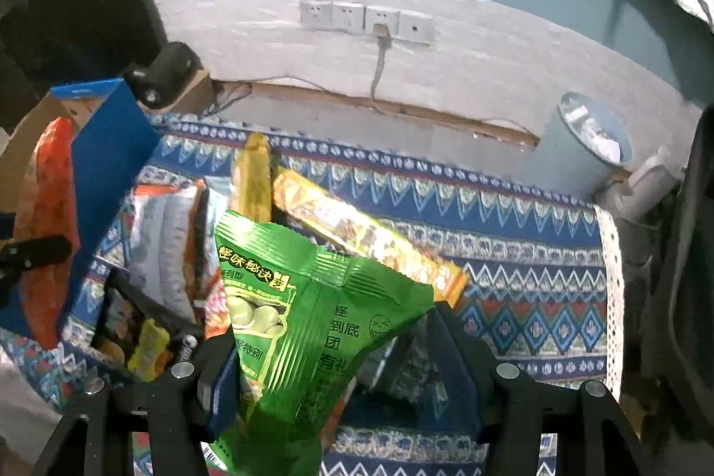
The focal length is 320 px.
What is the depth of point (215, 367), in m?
0.075
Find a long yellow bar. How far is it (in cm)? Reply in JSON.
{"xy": [370, 243], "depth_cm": 29.4}
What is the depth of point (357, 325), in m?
0.092
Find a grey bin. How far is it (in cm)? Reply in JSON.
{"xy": [588, 140], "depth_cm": 55.5}
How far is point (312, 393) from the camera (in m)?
0.086
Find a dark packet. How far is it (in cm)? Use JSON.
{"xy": [135, 333], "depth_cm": 21.6}
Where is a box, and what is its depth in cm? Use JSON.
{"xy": [102, 136], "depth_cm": 27.3}
